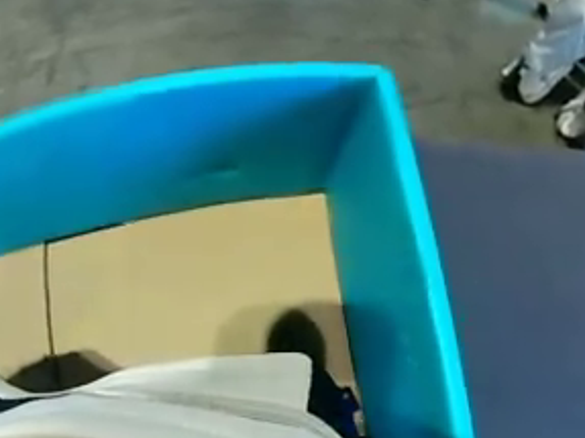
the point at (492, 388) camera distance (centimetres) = 27.7
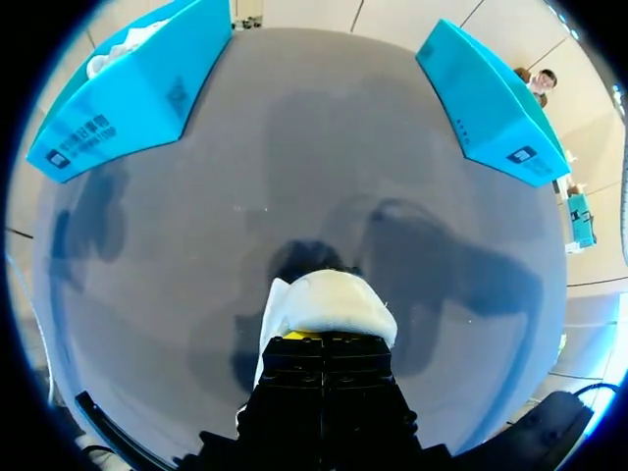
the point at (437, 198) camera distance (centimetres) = 23.0
